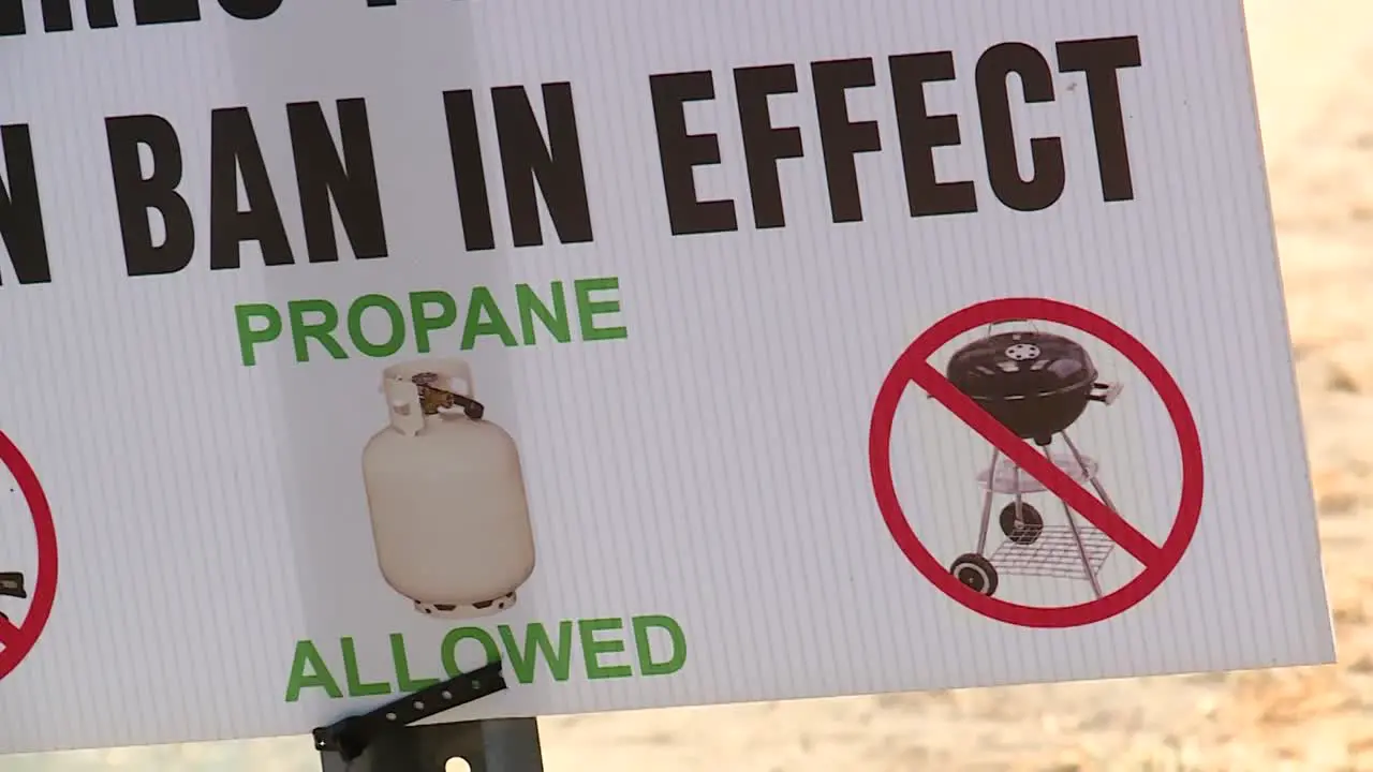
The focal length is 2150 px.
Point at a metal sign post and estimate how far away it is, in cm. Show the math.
Pixel: (431, 741)
Edges: (316, 743), (535, 727)
Apparent size = √((535 - 316)² + (743 - 727)²) = 220 px
Real size ≈ 7.5 cm
Depth = focal length · real size / apparent size = 2150 · 7.5 / 220 = 73.3 cm
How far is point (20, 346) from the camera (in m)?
0.72
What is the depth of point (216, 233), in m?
0.71
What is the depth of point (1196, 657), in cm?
70.9
